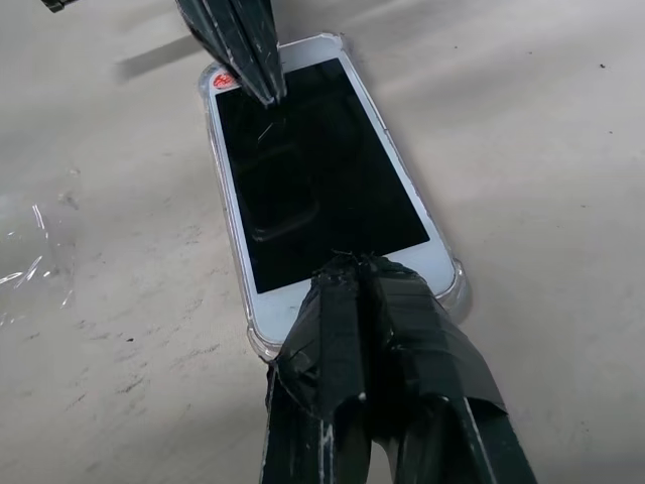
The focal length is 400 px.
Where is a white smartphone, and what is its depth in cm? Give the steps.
Position in the image: (316, 186)
Edges: (225, 211), (406, 173)
Size in pixels = √((406 − 225)² + (211 − 173)²) = 185 px
Actual size ≈ 6.0 cm
Distance from the camera = focal length × actual size ÷ size in pixels = 400 × 6.0 ÷ 185 = 13.0 cm
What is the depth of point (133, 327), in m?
0.122
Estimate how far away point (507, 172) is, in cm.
12.2
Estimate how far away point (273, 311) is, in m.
0.114
